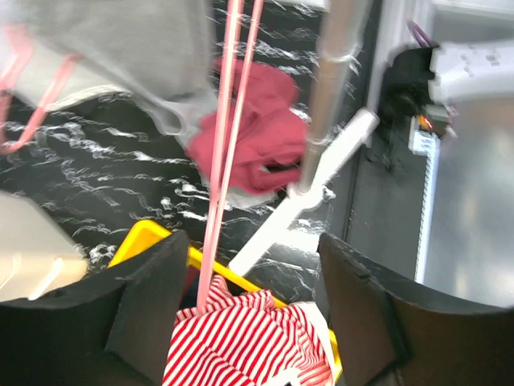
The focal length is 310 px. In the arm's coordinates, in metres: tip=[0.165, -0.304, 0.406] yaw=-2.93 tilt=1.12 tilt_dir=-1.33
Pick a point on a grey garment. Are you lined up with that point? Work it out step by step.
Grey garment: at (150, 44)
Where the gripper would land if lowered straight down: (268, 265)
Gap right in the image ≈ -0.121 m
Gap up in the image ≈ 0.220 m
Image right, in the arm's axes = (cos(yaw), sin(yaw)) = (cos(-2.93), sin(-2.93)) = (-0.978, -0.210)
Image up, in the arm's axes = (-sin(yaw), cos(yaw)) = (0.210, -0.978)
Move = gap right × image right + gap up × image up = -0.121 × (-0.978, -0.210) + 0.220 × (0.210, -0.978) = (0.165, -0.190) m
Goal = tip + move = (0.165, -0.304) + (0.165, -0.190) = (0.330, -0.494) m
Distance to move = √(0.165² + (-0.190)²) = 0.252 m
Lined up (within 0.02 m)? 0.252 ≥ 0.02, so no
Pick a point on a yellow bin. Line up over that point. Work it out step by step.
Yellow bin: at (147, 232)
Where the gripper would land if lowered straight down: (268, 265)
Gap right in the image ≈ -0.196 m
Gap up in the image ≈ 0.048 m
Image right, in the arm's axes = (cos(yaw), sin(yaw)) = (cos(-2.93), sin(-2.93)) = (-0.978, -0.210)
Image up, in the arm's axes = (-sin(yaw), cos(yaw)) = (0.210, -0.978)
Move = gap right × image right + gap up × image up = -0.196 × (-0.978, -0.210) + 0.048 × (0.210, -0.978) = (0.202, -0.006) m
Goal = tip + move = (0.165, -0.304) + (0.202, -0.006) = (0.367, -0.310) m
Distance to move = √(0.202² + (-0.006)²) = 0.202 m
Lined up before the move (within 0.02 m)? 0.202 ≥ 0.02, so no
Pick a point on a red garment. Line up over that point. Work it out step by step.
Red garment: at (271, 133)
Where the gripper would land if lowered straight down: (268, 265)
Gap right in the image ≈ 0.006 m
Gap up in the image ≈ 0.208 m
Image right, in the arm's axes = (cos(yaw), sin(yaw)) = (cos(-2.93), sin(-2.93)) = (-0.978, -0.210)
Image up, in the arm's axes = (-sin(yaw), cos(yaw)) = (0.210, -0.978)
Move = gap right × image right + gap up × image up = 0.006 × (-0.978, -0.210) + 0.208 × (0.210, -0.978) = (0.038, -0.205) m
Goal = tip + move = (0.165, -0.304) + (0.038, -0.205) = (0.203, -0.509) m
Distance to move = √(0.038² + (-0.205)²) = 0.208 m
Lined up before the move (within 0.02 m)? 0.208 ≥ 0.02, so no
